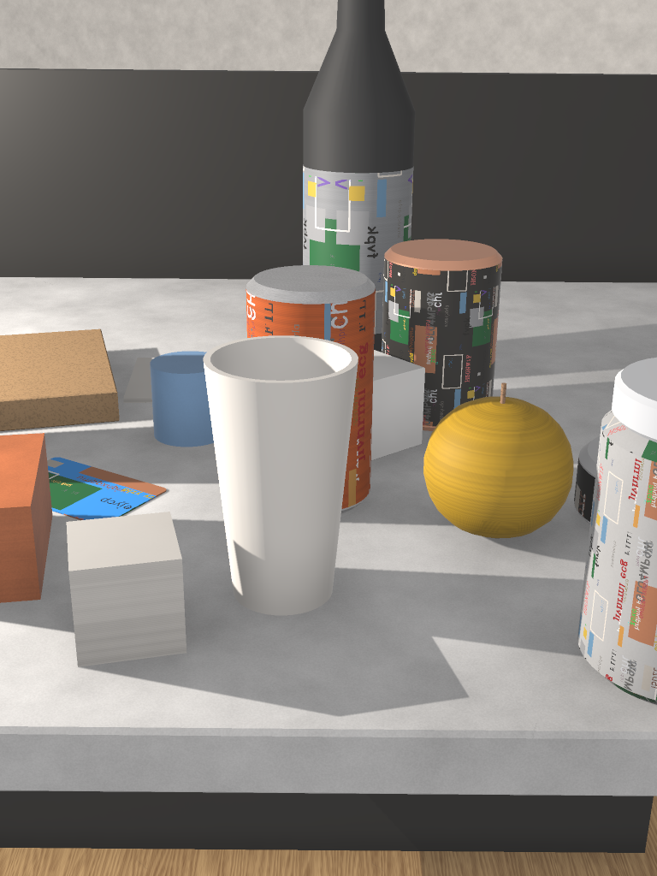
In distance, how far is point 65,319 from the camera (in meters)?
0.911

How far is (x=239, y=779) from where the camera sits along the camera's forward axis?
40.1 cm

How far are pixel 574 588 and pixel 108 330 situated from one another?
514mm

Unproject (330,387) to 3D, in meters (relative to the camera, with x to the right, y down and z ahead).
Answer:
(0.001, -0.020, 0.427)

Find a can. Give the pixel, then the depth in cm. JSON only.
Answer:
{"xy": [443, 318], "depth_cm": 64.3}

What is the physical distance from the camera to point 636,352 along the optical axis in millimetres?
835

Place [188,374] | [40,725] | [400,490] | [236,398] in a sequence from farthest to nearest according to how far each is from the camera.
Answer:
1. [188,374]
2. [400,490]
3. [236,398]
4. [40,725]

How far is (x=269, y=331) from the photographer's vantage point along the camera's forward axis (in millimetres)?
523

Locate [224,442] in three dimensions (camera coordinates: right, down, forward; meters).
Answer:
(-0.043, 0.002, 0.441)

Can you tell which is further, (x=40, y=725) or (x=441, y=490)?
(x=441, y=490)

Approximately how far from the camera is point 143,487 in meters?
0.591

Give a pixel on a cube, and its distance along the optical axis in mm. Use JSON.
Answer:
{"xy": [126, 588], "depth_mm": 423}

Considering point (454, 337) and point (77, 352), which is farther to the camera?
point (77, 352)

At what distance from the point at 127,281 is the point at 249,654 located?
26.25 inches

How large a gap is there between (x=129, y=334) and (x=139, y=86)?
10.57 inches

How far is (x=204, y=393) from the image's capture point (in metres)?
0.638

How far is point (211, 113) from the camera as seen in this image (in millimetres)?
993

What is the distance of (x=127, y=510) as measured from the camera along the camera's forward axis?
56.3 cm

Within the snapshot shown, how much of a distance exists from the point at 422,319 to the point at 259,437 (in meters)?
0.244
